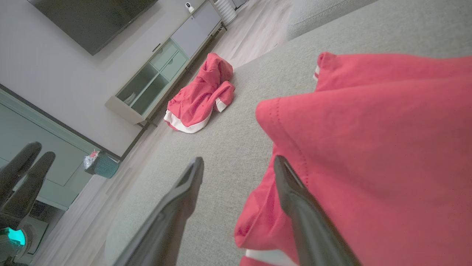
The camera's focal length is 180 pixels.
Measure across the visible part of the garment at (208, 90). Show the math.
True span ≈ 17.0 cm
Edges: (176, 129), (230, 65)
Apparent span = √((230 - 176)² + (129 - 65)²) = 84 px
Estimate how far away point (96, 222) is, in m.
1.438
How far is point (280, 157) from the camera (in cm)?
10.4
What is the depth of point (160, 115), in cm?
221.8
